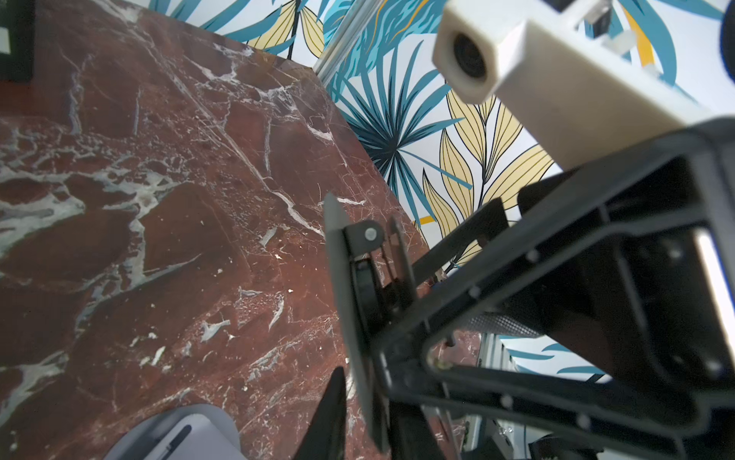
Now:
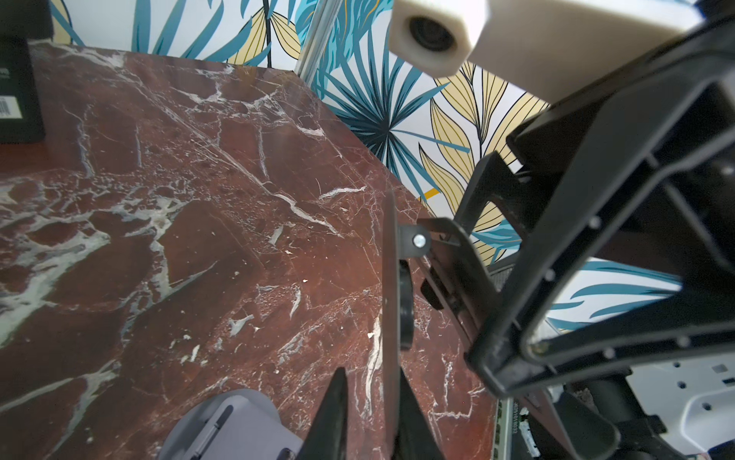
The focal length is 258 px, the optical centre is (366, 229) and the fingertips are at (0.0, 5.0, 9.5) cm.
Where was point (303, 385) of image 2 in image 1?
[271, 408]
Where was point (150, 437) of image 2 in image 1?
[87, 452]
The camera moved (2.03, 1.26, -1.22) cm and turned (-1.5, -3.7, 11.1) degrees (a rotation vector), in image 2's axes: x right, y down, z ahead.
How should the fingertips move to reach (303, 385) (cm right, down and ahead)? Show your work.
In image 1: (271, 408)
Lens distortion: small, but non-square pixels can throw off triangulation
Depth ≈ 24.4 cm
Right of the camera ≈ -6.0 cm
Down from the camera ≈ 13.8 cm
From the fingertips = (right, down, depth) − fingertips = (-6.0, 13.8, 24.4) − (0.0, 5.0, 9.5) = (-6.0, 8.8, 14.9) cm
Between the fingers? no
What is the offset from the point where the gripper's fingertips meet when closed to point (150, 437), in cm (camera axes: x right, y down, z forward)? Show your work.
In image 1: (87, 452)
Lens distortion: small
Corrected for the turn = (87, 452) rotated by (1.5, 3.7, -11.1) degrees = (169, 472)
Disparity in y = 472 − 437 = 35 px
Pixels from centre = 472 − 229 = 243 px
Depth = (focal length × move down − pixels from centre × move ahead) ÷ disparity = (258 × 1.26 − 243 × (-1.22)) ÷ 35 = (325.08 − (-296.46)) ÷ 35 = 621.54 ÷ 35 = 17.8 cm
Right of the camera ≈ -15.0 cm
Down from the camera ≈ 13.6 cm
From the fingertips = (right, down, depth) − fingertips = (-15.0, 13.6, 17.8) − (0.0, 5.0, 9.5) = (-15.0, 8.6, 8.3) cm
Between the fingers? no
